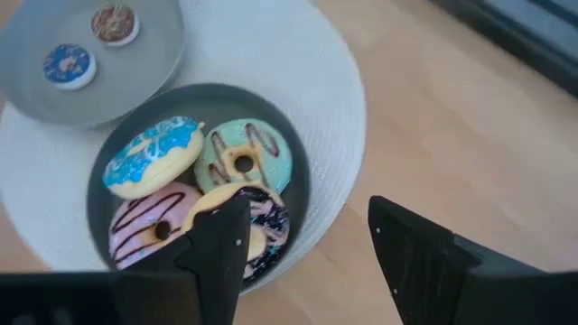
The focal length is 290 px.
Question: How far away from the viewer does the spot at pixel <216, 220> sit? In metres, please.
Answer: 0.082

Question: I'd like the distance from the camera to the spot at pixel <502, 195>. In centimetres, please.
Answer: 26.2

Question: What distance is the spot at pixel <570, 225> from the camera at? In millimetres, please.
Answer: 252

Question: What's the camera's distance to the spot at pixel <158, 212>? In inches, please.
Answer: 9.2

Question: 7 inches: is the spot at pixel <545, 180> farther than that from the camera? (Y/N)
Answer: Y.

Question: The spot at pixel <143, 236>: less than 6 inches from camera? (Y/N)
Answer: N.

